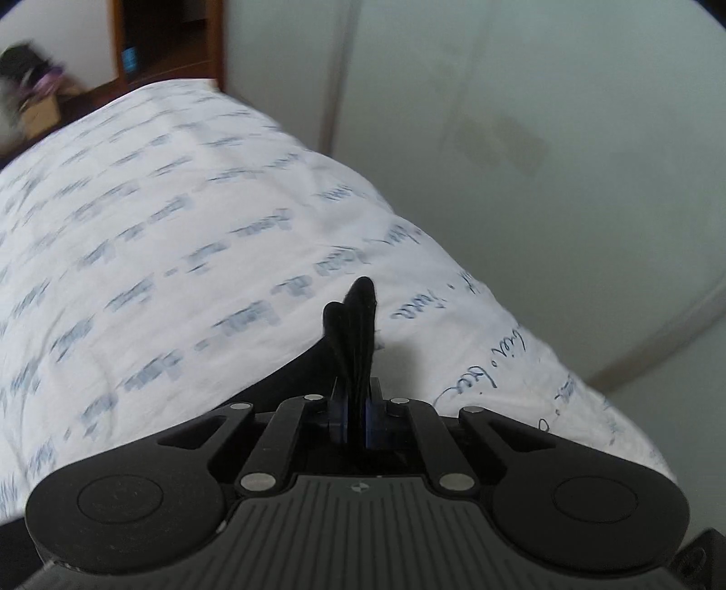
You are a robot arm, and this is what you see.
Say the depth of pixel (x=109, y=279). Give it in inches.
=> about 8.2 inches
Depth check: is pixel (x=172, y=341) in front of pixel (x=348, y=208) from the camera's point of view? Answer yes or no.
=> yes
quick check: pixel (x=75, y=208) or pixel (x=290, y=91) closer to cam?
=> pixel (x=75, y=208)
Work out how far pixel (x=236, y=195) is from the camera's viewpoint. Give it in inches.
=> about 10.4 inches
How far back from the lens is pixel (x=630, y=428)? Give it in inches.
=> about 8.1 inches
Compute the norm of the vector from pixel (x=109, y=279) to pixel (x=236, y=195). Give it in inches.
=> about 5.0 inches
